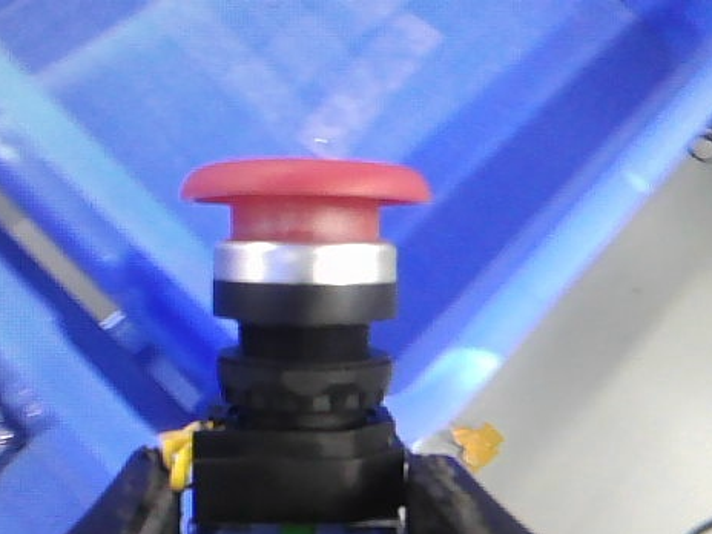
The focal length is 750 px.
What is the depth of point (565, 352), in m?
1.35
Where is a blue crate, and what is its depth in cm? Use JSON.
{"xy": [542, 114], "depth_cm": 48.9}
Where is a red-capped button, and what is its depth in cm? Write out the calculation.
Location: (286, 200)
Endpoints: (183, 195), (391, 204)
Apparent span = √((391 − 183)² + (204 − 195)²) = 208 px
Real span ≈ 3.2 cm
Distance from the camera = focal length × real span ÷ apparent span = 750 × 3.2 ÷ 208 = 11.5 cm
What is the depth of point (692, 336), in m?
1.38
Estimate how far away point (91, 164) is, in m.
0.23
